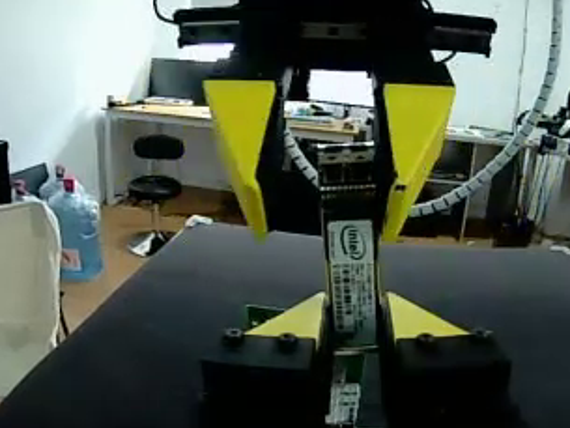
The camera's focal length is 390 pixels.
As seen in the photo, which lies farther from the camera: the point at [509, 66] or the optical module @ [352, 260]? The point at [509, 66]
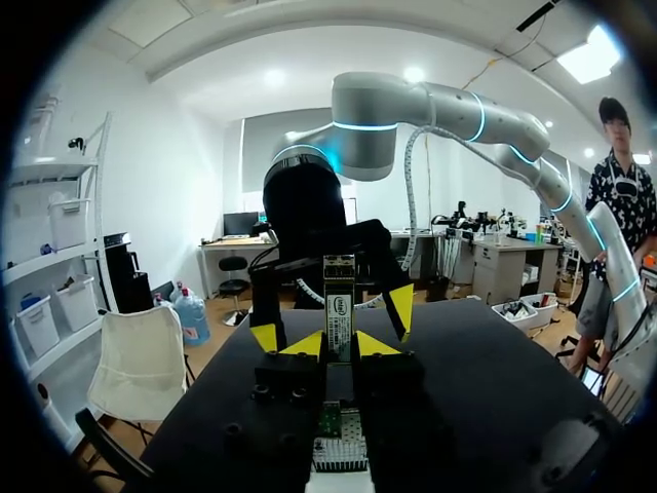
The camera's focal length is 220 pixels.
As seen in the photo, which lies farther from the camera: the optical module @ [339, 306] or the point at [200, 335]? The point at [200, 335]
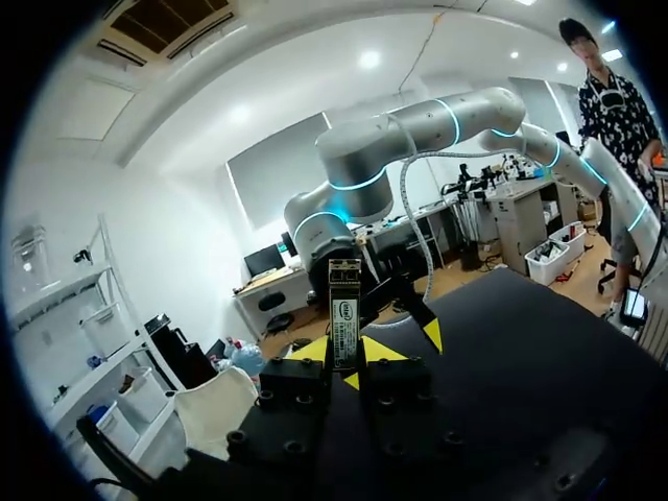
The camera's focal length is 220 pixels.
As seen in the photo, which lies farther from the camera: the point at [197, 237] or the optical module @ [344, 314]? The point at [197, 237]
